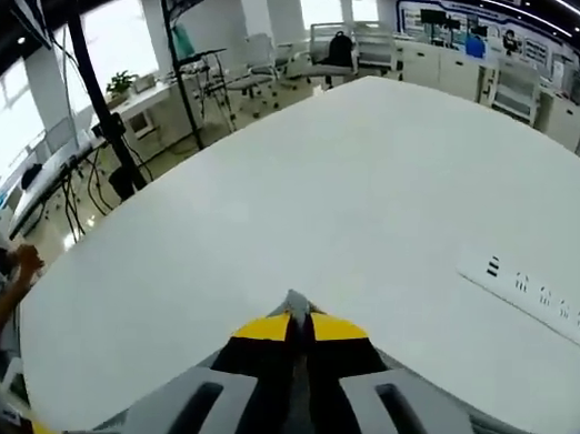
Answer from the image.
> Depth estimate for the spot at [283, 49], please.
270.9 centimeters.
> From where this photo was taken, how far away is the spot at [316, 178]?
31.0 centimeters.
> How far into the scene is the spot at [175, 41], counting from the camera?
105.9 centimeters.
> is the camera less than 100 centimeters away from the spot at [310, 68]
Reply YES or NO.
NO.
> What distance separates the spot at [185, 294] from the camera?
21.1 centimeters.
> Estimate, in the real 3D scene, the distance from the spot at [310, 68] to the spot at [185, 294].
252.2 centimeters.
